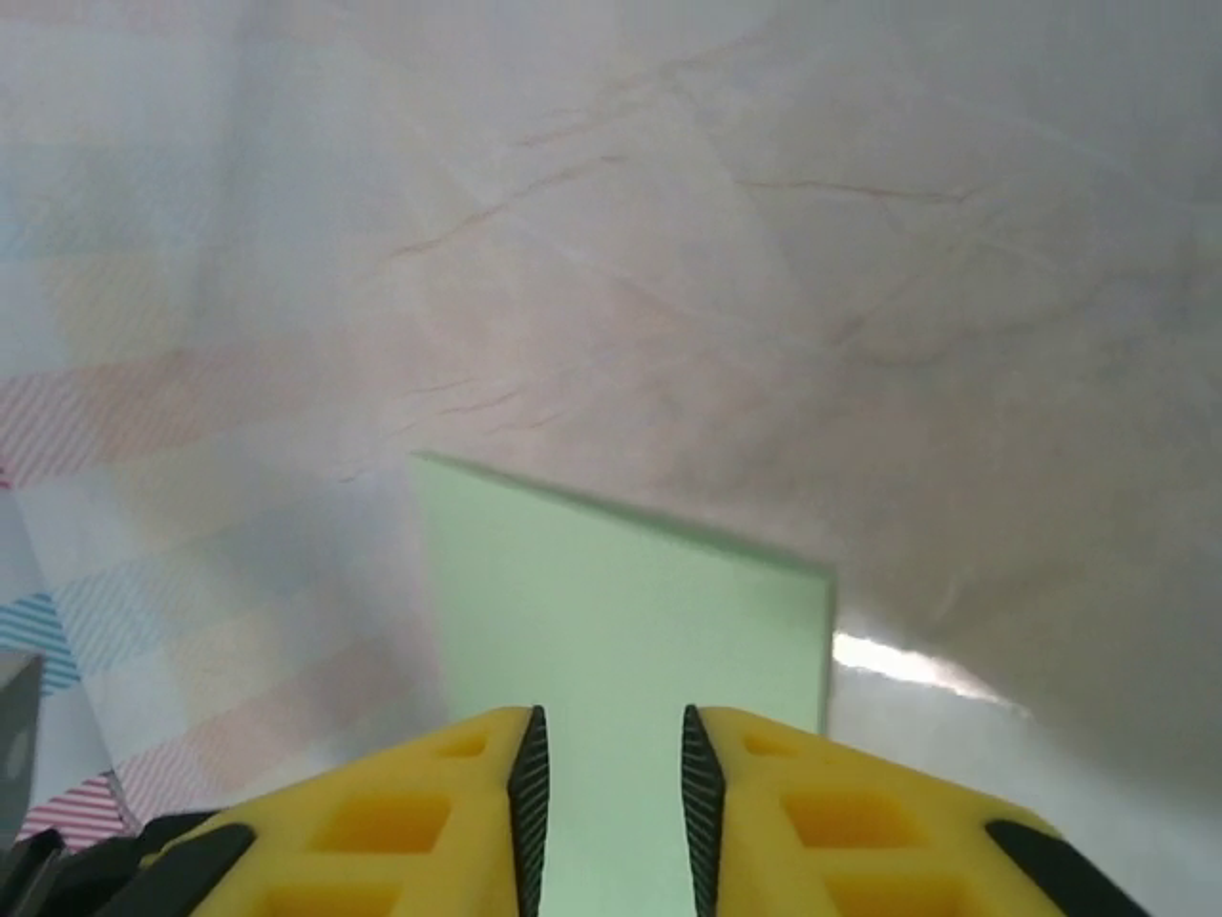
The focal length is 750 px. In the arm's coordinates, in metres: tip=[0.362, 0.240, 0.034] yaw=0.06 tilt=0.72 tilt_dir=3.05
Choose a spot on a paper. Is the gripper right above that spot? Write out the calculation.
Paper: pixel (608, 616)
Going straight down, the gripper lands at: (741, 639)
Gap right in the image ≈ -0.027 m
Gap up in the image ≈ -0.007 m (as if seen from straight overhead; perspective puts the point's pixel above the landing spot)
Image right, in the arm's axes = (cos(yaw), sin(yaw)) = (cos(0.06), sin(0.06)) = (0.998, 0.060)
Image up, in the arm's axes = (-sin(yaw), cos(yaw)) = (-0.060, 0.998)
Move = gap right × image right + gap up × image up = -0.027 × (0.998, 0.060) + (-0.007) × (-0.060, 0.998) = (-0.027, -0.009) m
New position = tip + move = (0.362, 0.240) + (-0.027, -0.009) = (0.335, 0.231) m
Distance to move = √((-0.027)² + (-0.009)²) = 0.028 m
Lined up (within 0.02 m)? 0.028 ≥ 0.02, so no
